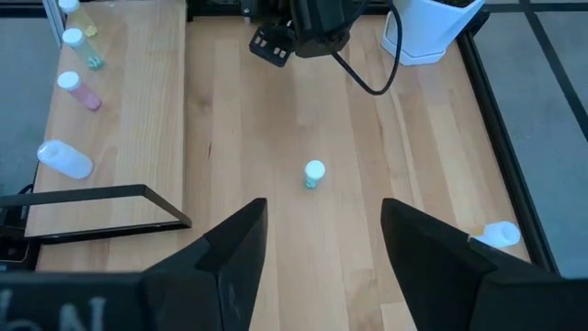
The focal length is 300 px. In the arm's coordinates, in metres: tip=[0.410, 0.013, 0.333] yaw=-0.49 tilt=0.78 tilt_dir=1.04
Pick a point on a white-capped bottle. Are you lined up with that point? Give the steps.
White-capped bottle: at (60, 156)
Spot straight below the gripper: (290, 274)
Gap right in the picture ≈ -0.285 m
Gap up in the picture ≈ 0.124 m
Picture right, in the arm's axes = (cos(yaw), sin(yaw)) = (cos(-0.49), sin(-0.49)) = (0.882, -0.471)
Picture up, in the arm's axes = (-sin(yaw), cos(yaw)) = (0.471, 0.882)
Move = gap right * picture right + gap up * picture up = -0.285 * (0.882, -0.471) + 0.124 * (0.471, 0.882) = (-0.193, 0.244) m
New position = tip + move = (0.410, 0.013) + (-0.193, 0.244) = (0.217, 0.257) m
Distance to move = sqrt((-0.193)^2 + 0.244^2) = 0.311 m
Lined up (within 0.02 m)? 0.311 >= 0.02, so no
